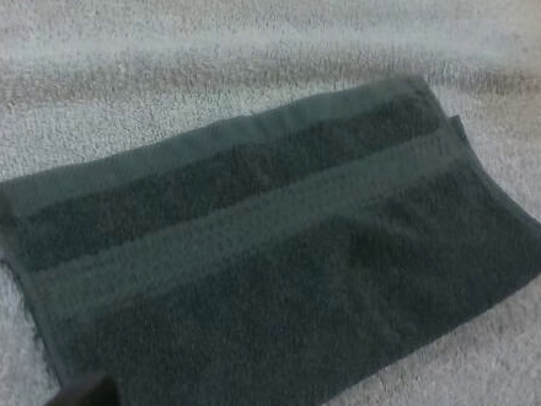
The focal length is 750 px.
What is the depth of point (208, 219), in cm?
37.8
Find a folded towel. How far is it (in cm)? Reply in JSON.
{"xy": [267, 278], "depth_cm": 38.1}
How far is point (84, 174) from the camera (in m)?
0.356
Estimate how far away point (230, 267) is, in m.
0.374
